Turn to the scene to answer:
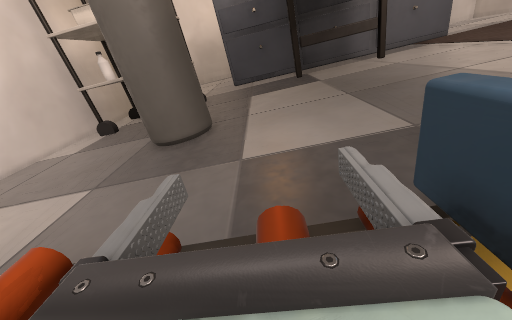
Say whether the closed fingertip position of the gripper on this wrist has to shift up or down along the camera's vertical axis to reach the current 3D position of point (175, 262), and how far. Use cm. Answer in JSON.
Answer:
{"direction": "down", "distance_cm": 2.1}

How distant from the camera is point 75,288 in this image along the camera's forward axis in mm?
62

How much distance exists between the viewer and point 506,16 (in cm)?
235.2

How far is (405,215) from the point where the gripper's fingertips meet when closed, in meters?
0.092

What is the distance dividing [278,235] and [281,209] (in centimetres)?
3.8

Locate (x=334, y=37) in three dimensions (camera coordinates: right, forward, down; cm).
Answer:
(61.1, 166.4, -95.4)

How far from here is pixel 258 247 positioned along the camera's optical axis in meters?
0.063

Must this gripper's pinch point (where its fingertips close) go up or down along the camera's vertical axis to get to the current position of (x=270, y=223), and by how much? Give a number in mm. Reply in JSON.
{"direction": "down", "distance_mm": 57}

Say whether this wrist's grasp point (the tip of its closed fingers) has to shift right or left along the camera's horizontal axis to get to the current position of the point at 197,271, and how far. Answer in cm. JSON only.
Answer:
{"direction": "left", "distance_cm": 1.8}

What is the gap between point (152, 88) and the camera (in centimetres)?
81.8

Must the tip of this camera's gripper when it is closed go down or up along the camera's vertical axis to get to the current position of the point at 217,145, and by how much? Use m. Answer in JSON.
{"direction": "up", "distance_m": 0.064}

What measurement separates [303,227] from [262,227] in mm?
43

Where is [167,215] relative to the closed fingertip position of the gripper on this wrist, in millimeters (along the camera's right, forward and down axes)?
(-55, -22, 24)

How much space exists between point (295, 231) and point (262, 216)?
46mm

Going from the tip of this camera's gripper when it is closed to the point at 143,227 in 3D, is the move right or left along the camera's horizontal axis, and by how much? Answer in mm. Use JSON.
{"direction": "left", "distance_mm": 58}

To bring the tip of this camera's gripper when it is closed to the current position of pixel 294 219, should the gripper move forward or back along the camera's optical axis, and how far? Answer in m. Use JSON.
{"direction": "forward", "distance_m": 0.076}

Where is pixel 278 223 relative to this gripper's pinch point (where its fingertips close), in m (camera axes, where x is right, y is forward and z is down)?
(0.022, 0.068, 0.056)

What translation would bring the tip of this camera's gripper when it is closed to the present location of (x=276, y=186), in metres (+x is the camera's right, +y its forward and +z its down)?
(0.045, 0.330, 0.050)

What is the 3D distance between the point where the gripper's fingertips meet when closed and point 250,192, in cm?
33.8

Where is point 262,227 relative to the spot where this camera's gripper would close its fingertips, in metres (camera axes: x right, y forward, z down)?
(0.005, 0.078, 0.063)
